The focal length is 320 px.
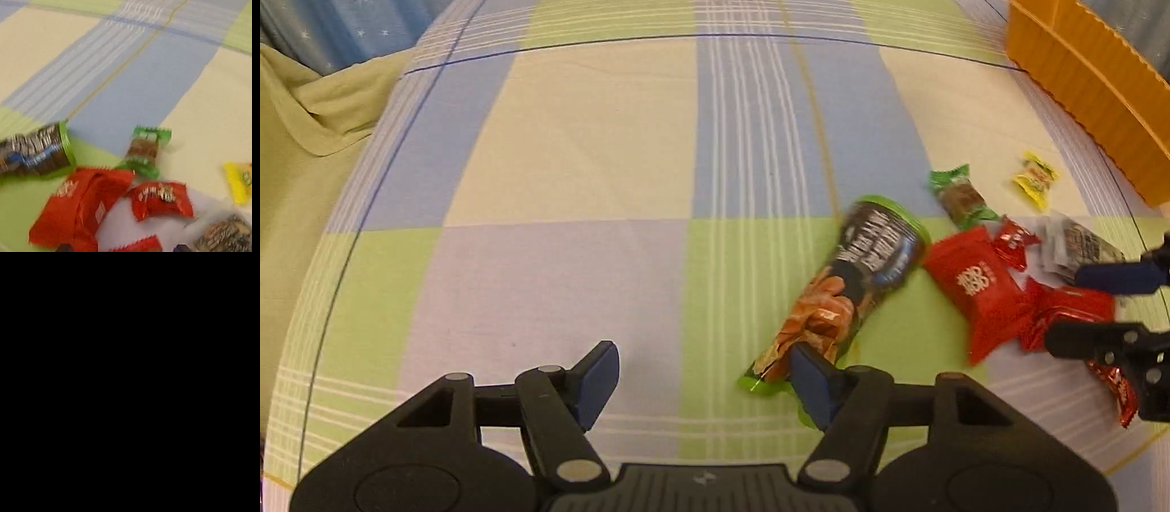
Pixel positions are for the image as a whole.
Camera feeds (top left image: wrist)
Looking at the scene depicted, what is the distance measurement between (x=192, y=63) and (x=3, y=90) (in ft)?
0.610

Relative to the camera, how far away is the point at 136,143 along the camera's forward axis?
22.6cm

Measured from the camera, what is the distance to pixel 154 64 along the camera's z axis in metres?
0.308

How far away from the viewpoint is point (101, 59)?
12.73 inches

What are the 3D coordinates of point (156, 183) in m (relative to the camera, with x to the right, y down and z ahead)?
(0.019, 0.036, 0.199)

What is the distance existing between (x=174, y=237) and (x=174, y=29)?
0.238 m

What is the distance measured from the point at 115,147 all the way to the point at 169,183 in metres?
0.056

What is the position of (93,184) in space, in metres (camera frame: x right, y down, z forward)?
(-0.019, 0.035, 0.191)

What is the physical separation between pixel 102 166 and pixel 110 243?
2.38 inches

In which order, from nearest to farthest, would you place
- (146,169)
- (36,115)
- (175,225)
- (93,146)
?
(175,225)
(146,169)
(93,146)
(36,115)

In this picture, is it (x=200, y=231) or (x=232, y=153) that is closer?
(x=200, y=231)

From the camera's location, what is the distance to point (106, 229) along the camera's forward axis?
196 millimetres

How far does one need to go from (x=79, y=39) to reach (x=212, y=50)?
146 mm

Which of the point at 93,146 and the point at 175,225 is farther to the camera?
the point at 93,146

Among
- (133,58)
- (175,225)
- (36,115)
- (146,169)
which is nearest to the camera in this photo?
(175,225)

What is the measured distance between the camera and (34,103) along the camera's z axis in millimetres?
290

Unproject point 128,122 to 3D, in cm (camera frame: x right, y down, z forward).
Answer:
(0.2, -0.3, 25.9)

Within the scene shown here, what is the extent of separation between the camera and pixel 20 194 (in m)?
0.222

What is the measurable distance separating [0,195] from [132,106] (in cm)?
12.7

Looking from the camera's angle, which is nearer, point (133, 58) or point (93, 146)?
point (93, 146)

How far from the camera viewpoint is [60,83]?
305mm

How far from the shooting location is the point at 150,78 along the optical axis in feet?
0.965

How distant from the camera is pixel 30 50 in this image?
13.99 inches
